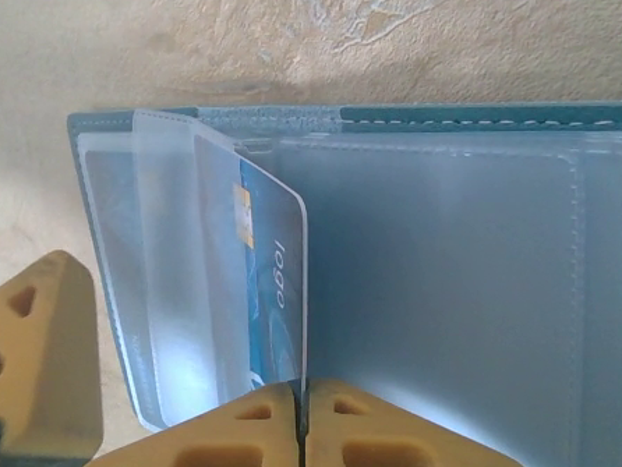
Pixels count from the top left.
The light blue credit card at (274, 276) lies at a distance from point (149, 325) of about 64 mm.
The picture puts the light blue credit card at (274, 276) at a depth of 107 mm.
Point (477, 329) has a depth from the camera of 91 mm.
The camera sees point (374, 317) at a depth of 103 mm.
